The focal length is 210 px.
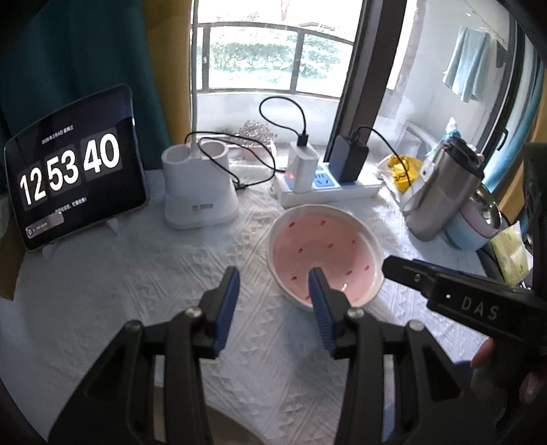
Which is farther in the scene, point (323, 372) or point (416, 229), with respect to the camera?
point (416, 229)

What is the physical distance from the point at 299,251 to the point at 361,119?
33.9 cm

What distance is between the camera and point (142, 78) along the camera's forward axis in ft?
0.581

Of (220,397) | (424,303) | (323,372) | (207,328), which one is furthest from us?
(424,303)

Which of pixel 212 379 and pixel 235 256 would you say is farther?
pixel 235 256

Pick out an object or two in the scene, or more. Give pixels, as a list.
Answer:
- tablet [75,168]

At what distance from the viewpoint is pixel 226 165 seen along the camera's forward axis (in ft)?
0.849

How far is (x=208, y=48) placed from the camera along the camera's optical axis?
44.78 inches

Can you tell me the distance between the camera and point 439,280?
0.075 meters

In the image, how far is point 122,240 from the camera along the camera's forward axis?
21.9 centimetres

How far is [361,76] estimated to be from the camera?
0.325 m

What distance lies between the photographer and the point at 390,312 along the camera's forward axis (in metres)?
0.203

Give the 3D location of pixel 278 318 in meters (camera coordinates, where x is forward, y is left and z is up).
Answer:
(0.193, -0.006, -0.097)

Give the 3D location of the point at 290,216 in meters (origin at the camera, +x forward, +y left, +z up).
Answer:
(0.217, -0.019, 0.005)

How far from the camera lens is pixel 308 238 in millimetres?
238

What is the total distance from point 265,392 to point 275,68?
1888 mm

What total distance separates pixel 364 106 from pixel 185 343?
0.479 m

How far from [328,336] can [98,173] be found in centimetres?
30.0
